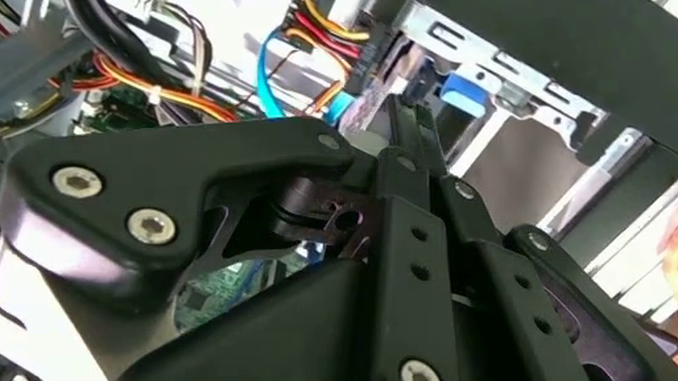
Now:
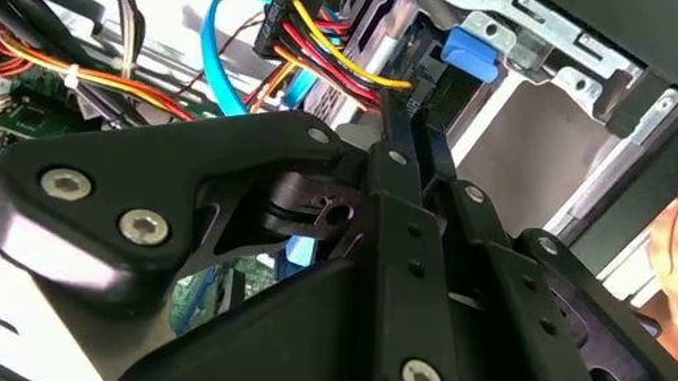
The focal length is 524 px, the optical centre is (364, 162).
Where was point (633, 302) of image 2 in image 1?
[653, 317]
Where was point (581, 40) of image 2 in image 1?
[550, 87]
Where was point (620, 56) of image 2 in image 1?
[585, 100]
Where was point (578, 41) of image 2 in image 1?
[548, 88]
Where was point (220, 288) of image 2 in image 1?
[265, 275]
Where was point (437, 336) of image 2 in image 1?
on the gripper
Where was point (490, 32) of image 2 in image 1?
[479, 78]
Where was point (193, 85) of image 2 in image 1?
[249, 98]
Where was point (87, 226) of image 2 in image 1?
on the gripper
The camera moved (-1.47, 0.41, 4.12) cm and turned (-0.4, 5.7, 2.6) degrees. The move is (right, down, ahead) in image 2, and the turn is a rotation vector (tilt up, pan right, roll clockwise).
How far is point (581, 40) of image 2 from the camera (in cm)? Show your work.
In image 1: (550, 87)
Lens distortion: small
Without the rotation = (550, 87) rotated by (0.4, -5.7, -2.6) degrees = (490, 79)
Shift in x = 490 - 581 = -91 px
Pixels from centre = 490 - 364 = 126 px
Depth = (focal length · move right - pixels from centre · move ahead) / shift = (524 · (-1.47) - 126 · 4.12) / (-91) = (-770.28 - 519.12) / (-91) = -1289.4 / (-91) = 14.2 cm
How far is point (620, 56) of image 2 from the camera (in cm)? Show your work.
In image 1: (585, 100)
Lens distortion: small
Without the rotation = (585, 100) rotated by (0.4, -5.7, -2.6) degrees = (523, 90)
Shift in x = 523 - 620 = -97 px
Pixels from centre = 523 - 364 = 159 px
Depth = (focal length · move right - pixels from centre · move ahead) / shift = (524 · (-1.47) - 159 · 4.12) / (-97) = (-770.28 - 655.08) / (-97) = -1425.36 / (-97) = 14.7 cm
